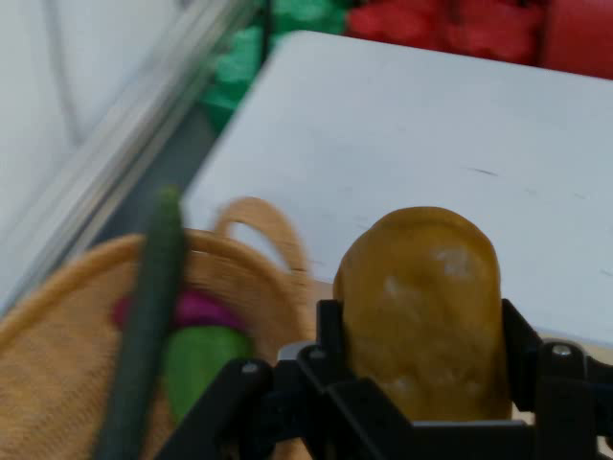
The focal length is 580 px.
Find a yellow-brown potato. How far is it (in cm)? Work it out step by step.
Pixel: (418, 280)
Edge pixels: (344, 322), (501, 309)
Size in pixels = √((501 - 344)² + (322 - 309)²) = 158 px
Physical size ≈ 4.3 cm
Distance = focal length × physical size / size in pixels = 580 × 4.3 / 158 = 15.8 cm
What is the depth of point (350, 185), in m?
0.62
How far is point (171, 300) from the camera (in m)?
0.47
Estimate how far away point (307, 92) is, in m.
0.71
